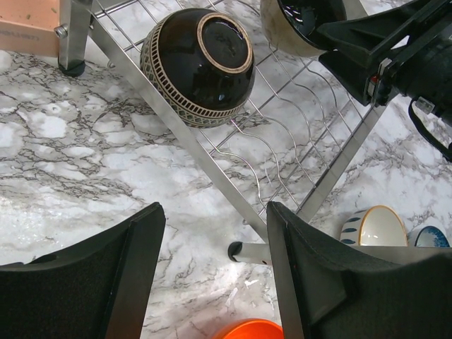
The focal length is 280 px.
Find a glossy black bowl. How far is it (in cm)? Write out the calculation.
Position in the image: (196, 58)
Edges: (165, 17), (240, 107)
Apparent size = √((240 − 165)² + (107 − 17)²) = 117 px
Actual size ≈ 9.9 cm
Depth = focal length × actual size / apparent size = 280 × 9.9 / 117 = 23.7 cm
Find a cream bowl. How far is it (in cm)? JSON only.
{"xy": [376, 226], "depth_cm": 41.4}
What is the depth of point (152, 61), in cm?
22.9
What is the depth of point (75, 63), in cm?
26.1
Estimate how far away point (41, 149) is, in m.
0.245
